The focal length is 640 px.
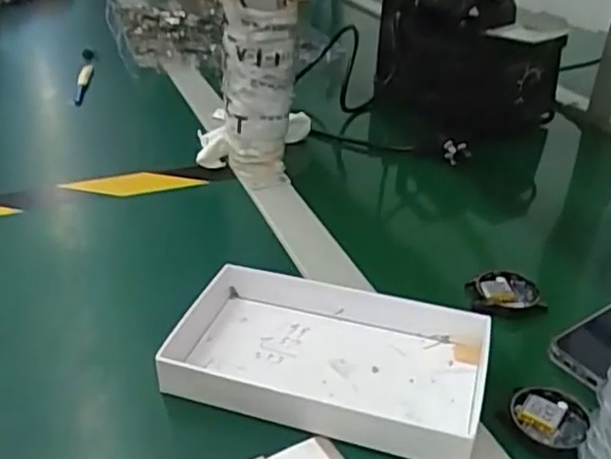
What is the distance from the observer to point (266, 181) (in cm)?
59.4

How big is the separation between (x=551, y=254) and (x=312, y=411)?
605 millimetres

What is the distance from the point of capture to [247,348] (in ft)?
1.302

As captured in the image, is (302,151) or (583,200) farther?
(583,200)

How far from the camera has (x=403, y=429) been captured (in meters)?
0.318

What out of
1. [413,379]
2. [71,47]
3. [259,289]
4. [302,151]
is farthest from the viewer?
[71,47]

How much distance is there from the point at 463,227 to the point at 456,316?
47.4cm

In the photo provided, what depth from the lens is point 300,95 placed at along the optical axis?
85.2 cm

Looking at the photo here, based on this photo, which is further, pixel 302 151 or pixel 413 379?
pixel 302 151

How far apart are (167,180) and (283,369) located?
260 mm

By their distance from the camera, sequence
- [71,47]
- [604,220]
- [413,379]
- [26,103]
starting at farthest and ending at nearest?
[26,103] > [71,47] > [604,220] > [413,379]

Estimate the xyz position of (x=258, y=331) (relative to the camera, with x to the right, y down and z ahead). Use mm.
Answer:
(-30, 65, 410)

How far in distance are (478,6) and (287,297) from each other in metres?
0.509

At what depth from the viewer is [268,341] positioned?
40.0 centimetres

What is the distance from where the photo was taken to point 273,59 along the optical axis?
535 millimetres

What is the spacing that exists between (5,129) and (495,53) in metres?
1.066

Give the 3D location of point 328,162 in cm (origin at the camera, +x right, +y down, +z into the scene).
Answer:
(2.7, -7.6, 73.3)

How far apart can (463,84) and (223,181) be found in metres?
0.300

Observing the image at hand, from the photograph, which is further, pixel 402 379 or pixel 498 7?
pixel 498 7

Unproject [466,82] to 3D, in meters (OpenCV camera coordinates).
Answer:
(0.177, -0.162, 0.705)

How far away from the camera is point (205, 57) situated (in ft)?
2.906

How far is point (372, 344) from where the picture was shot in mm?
399

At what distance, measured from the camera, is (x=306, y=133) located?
0.691 meters
